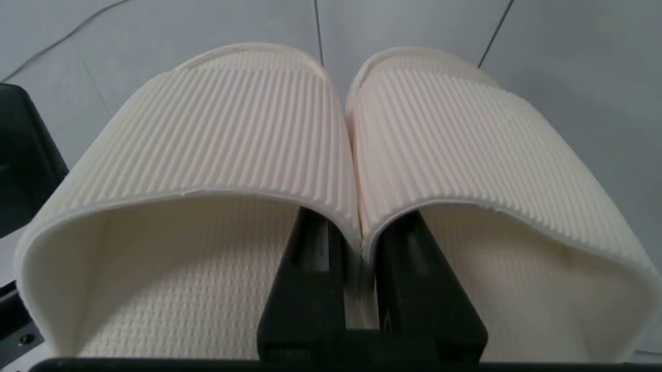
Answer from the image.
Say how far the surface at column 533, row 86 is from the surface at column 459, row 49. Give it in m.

0.07m

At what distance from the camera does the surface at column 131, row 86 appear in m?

1.06m

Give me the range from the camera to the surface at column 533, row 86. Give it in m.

0.25m

